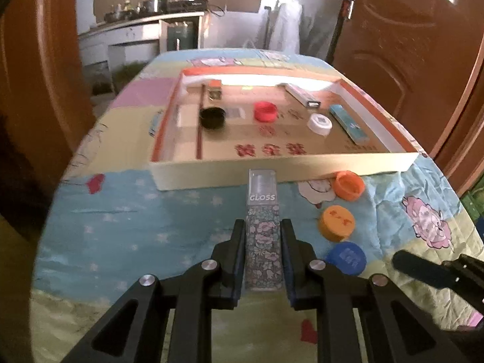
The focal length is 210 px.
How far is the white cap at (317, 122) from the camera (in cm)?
26.0
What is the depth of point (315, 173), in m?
0.19
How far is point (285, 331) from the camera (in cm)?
10.0
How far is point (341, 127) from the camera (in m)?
0.27
